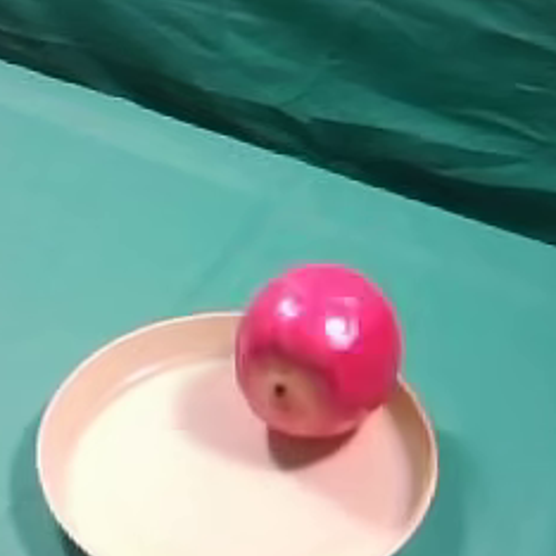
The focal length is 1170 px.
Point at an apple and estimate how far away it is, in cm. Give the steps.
Location: (319, 352)
Endpoints: (319, 264), (319, 438)
Span in pixels = 438 − 264 = 174 px
Physical span ≈ 7.6 cm
Distance = focal length × physical span / span in pixels = 1170 × 7.6 / 174 = 51.1 cm
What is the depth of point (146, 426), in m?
0.550
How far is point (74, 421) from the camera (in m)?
0.539
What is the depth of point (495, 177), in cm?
68.7
